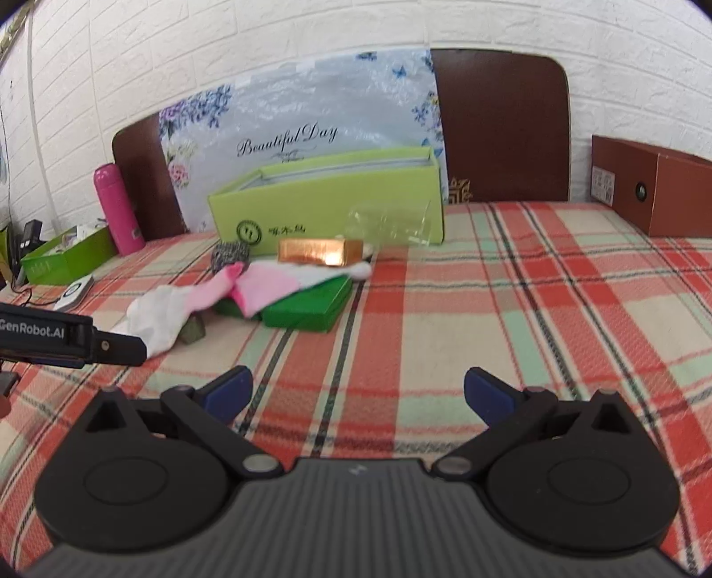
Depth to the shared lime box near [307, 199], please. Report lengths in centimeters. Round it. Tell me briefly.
About 35 cm.
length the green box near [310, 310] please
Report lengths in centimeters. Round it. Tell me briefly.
Estimated 7 cm.
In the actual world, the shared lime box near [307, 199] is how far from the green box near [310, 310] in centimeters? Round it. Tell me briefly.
~15 cm
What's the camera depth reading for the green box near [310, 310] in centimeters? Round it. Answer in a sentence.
The depth is 26 cm.
